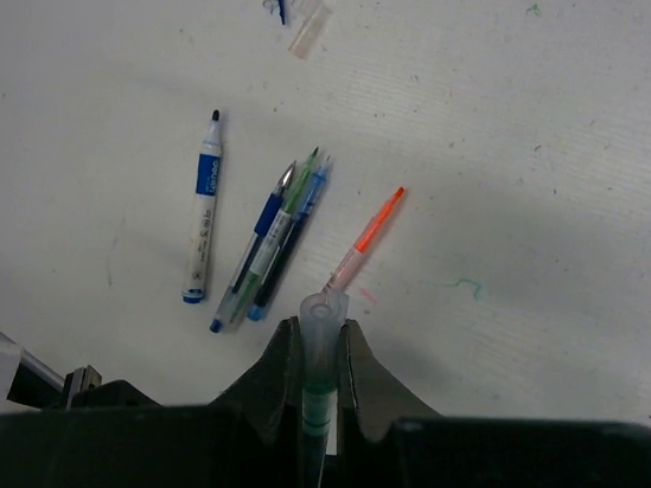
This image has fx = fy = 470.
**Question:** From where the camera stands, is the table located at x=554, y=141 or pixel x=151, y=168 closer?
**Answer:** table located at x=554, y=141

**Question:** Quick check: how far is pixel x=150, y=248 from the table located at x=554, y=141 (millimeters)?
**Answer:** 292

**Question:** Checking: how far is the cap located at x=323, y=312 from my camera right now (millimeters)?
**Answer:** 142

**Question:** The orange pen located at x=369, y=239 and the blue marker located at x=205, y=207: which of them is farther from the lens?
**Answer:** blue marker

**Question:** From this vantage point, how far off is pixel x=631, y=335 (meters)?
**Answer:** 0.23

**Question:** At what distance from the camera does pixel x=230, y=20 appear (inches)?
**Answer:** 13

